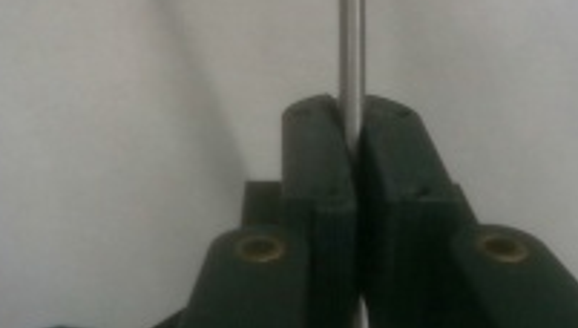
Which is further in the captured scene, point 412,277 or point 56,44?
point 56,44

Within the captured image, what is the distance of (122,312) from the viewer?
128 mm

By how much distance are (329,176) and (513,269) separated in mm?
23

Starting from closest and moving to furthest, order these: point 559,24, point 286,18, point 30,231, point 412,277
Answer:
1. point 412,277
2. point 30,231
3. point 286,18
4. point 559,24

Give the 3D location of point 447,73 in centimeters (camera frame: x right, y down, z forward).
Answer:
(4.0, -2.3, 15.7)

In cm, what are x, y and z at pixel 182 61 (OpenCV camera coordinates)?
(-2.4, -2.3, 14.0)

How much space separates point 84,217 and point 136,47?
0.04 metres

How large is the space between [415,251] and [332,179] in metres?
0.01

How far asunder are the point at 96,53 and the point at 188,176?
0.111 ft

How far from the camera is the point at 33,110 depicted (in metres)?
0.13

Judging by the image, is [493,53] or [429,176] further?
[493,53]

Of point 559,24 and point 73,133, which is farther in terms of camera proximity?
point 559,24

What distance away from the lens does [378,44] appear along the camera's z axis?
15.3 centimetres

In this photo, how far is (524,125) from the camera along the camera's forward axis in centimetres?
16.0

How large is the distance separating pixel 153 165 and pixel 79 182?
1.6 cm

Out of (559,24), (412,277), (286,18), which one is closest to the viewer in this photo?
(412,277)

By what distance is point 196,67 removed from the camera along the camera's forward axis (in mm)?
141

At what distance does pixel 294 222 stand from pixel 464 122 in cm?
9.5

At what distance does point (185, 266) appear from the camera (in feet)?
0.43

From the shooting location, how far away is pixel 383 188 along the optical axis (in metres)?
0.07

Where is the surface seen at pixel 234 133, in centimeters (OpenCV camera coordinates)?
(-1.2, -0.7, 14.0)

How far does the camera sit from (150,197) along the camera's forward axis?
133mm

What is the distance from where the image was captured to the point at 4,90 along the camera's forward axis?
0.13 metres
